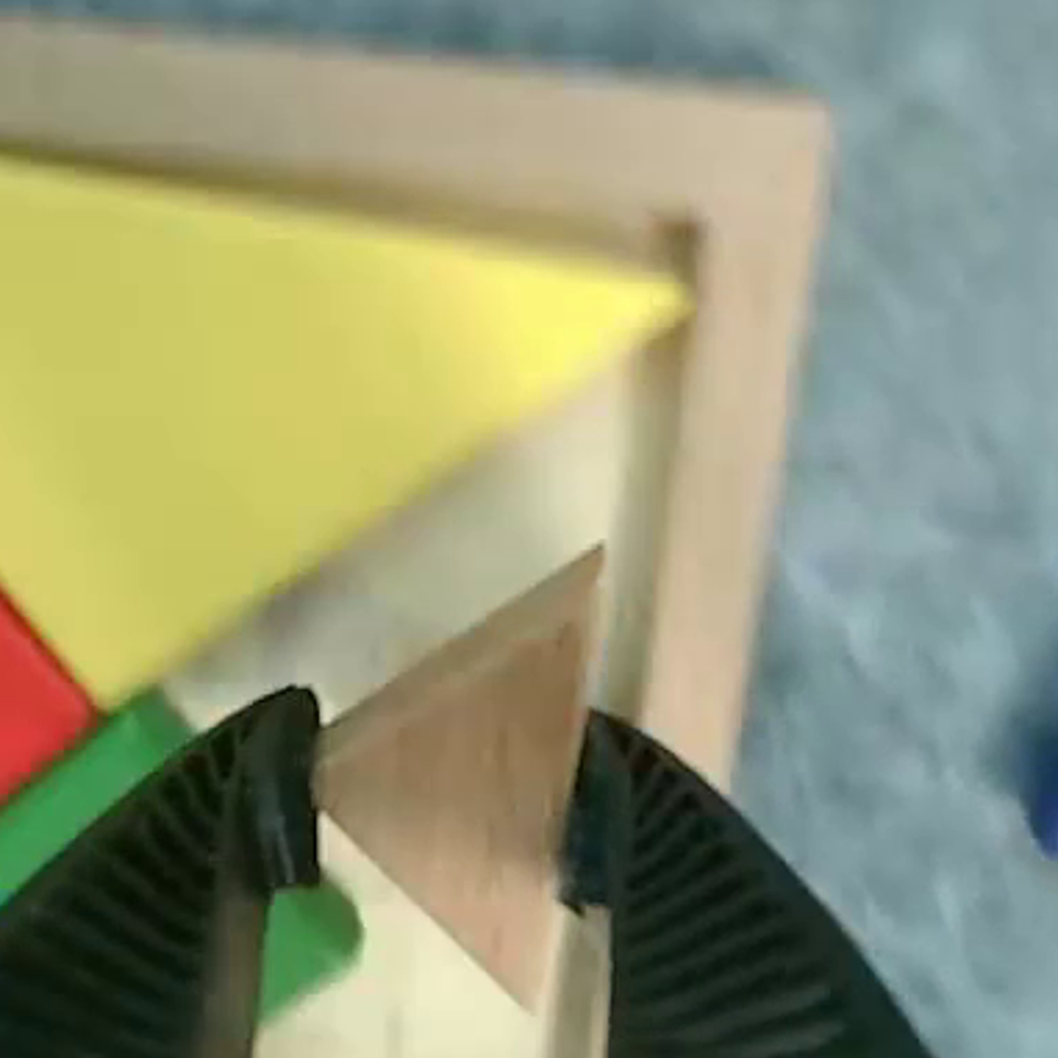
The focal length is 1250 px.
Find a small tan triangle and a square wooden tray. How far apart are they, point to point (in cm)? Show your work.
Small tan triangle: at (445, 770), depth ≈ 10.4 cm
Square wooden tray: at (698, 179), depth ≈ 10.7 cm
Difference in the image plane ≈ 5.4 cm
Depth difference = 10.7 - 10.4 = 0.3 cm
Distance = sqrt(difference in the image plane^2 + depth difference^2) = sqrt(5.4^2 + 0.3^2) = 5.4 cm
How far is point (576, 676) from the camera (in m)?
0.100
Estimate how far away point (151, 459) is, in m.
0.115
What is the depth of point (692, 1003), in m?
0.087
